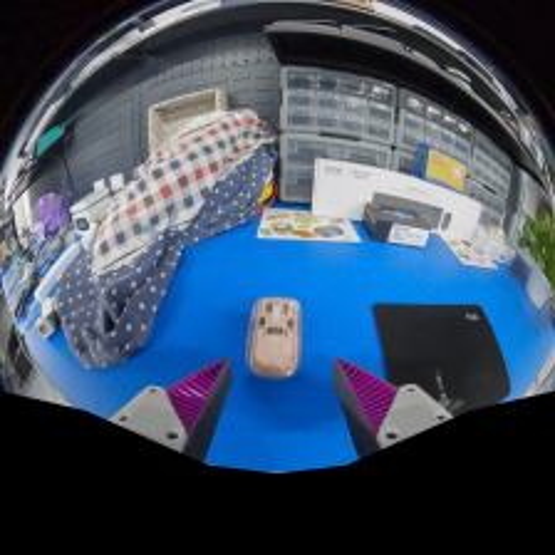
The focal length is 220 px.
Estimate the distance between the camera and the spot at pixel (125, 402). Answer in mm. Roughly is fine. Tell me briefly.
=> Close to 163 millimeters.
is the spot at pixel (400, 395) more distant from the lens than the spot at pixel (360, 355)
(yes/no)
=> No.
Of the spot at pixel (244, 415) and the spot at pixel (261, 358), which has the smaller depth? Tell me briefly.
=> The spot at pixel (244, 415) is nearer the lens.
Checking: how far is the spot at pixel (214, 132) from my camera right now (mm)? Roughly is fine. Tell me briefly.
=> 366 millimeters.
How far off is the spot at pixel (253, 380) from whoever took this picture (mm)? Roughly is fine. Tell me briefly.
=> 207 millimeters.
